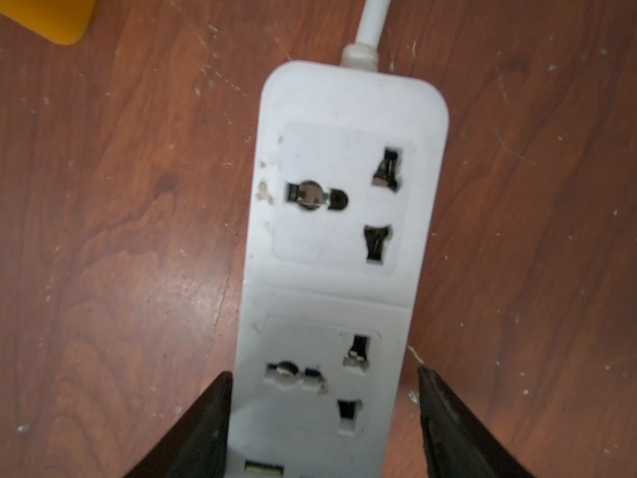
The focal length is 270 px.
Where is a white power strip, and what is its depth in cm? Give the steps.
Location: (354, 128)
Endpoints: (244, 267), (417, 285)
Span in pixels = √((417 - 244)² + (285 - 267)²) = 174 px
Actual span ≈ 4.8 cm
Distance = focal length · actual span / span in pixels = 270 · 4.8 / 174 = 7.4 cm
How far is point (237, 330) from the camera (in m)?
0.111
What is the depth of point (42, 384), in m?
0.117
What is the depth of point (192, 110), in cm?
9.9
